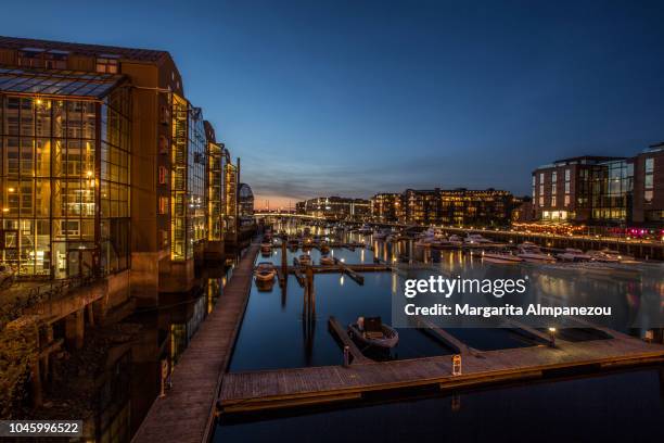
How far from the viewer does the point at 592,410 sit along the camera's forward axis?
17.4 metres

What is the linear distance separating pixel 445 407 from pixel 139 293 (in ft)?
79.1

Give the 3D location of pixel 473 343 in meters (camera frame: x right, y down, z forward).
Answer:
(9.66, 8.33, 25.03)

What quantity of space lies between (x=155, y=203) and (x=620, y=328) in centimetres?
3805

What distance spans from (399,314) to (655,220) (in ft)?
245

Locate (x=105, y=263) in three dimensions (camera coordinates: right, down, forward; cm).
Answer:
(-1567, 289, 2541)

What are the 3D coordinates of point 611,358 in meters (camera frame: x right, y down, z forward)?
(15.15, 7.44, 19.89)

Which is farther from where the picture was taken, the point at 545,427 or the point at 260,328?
the point at 260,328

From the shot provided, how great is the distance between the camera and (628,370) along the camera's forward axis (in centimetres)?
2006

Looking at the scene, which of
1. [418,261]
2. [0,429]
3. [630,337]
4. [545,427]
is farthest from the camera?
[418,261]

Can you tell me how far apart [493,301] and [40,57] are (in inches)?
1934

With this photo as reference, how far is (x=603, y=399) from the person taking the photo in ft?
59.7

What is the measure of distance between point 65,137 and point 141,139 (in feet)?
20.5

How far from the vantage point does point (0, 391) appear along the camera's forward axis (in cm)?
1011

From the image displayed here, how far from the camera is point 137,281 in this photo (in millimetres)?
29141

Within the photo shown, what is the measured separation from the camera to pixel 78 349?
20359mm

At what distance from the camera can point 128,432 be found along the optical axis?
48.5ft

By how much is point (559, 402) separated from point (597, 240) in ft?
234

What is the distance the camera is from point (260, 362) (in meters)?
22.3

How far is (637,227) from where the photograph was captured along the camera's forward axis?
76.5 meters

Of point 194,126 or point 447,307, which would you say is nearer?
point 447,307

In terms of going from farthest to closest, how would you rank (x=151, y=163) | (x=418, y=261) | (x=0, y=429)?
(x=418, y=261) > (x=151, y=163) > (x=0, y=429)

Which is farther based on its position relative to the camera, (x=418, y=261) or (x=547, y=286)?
(x=418, y=261)
